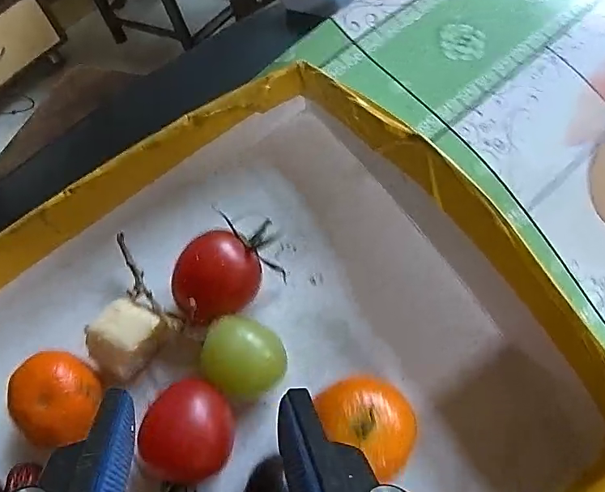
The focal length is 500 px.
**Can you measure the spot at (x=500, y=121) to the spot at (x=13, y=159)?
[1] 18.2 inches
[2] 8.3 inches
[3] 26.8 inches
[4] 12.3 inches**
[3]

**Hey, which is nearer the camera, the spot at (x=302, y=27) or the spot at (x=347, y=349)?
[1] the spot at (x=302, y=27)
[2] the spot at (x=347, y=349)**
[2]

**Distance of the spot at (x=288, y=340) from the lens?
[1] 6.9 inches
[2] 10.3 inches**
[1]

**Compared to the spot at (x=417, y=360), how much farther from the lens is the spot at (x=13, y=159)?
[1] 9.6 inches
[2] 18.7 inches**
[2]

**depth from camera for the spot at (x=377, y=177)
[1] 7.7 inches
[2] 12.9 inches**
[1]

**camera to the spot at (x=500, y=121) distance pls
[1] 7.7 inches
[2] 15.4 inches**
[1]

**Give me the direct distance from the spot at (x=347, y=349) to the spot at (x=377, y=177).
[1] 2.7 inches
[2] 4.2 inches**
[1]

